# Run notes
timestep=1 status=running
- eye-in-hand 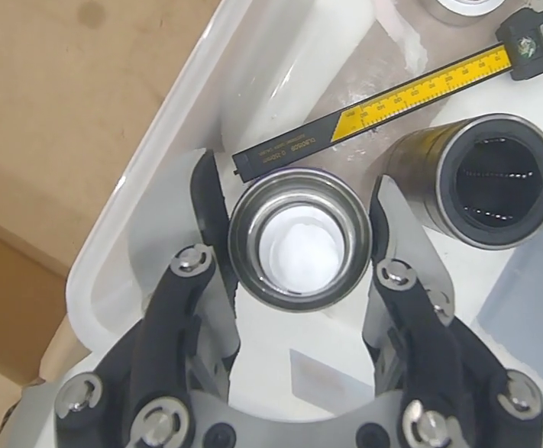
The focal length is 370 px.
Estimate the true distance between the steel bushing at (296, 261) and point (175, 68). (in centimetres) Roughly 13.7 centimeters
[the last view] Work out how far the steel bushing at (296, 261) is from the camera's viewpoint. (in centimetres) Roughly 11.3 centimeters
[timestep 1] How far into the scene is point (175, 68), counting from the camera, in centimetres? Roughly 19.2 centimeters
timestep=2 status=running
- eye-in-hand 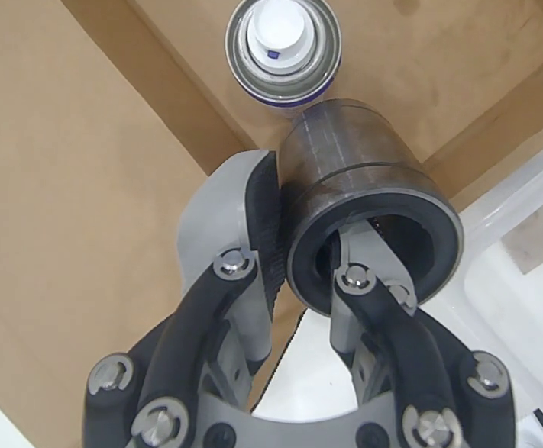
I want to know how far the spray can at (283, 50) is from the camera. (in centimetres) Roughly 11.1 centimeters
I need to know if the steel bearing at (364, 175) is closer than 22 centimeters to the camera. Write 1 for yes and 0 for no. 1
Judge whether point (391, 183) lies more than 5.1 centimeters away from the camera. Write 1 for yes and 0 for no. 1
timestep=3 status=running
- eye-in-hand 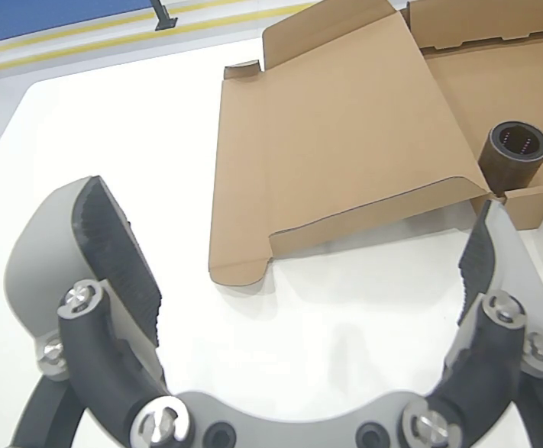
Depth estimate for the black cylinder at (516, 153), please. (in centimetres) Roughly 32.2 centimeters
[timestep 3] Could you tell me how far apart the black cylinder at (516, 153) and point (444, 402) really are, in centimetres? Roughly 33.9 centimeters
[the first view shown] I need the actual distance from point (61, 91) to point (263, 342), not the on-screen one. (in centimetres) Roughly 17.8 centimeters
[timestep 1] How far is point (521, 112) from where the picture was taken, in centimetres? Roughly 19.1 centimeters
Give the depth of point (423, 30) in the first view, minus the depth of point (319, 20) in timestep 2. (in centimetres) 6.6 centimeters
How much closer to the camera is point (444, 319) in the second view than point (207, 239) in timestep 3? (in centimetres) 15.7 centimeters
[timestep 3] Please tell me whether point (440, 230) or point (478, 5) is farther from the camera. Point (478, 5)
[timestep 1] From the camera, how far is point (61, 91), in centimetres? Roughly 19.5 centimeters
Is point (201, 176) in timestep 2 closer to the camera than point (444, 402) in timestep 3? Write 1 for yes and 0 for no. 0
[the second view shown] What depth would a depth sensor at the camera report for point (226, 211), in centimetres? Roughly 11.1 centimeters
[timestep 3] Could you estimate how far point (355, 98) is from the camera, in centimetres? Roughly 40.8 centimeters
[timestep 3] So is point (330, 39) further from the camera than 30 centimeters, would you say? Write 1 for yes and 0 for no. 1
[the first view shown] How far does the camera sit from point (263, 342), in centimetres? Roughly 21.5 centimeters
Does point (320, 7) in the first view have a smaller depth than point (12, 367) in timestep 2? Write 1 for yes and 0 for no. 1
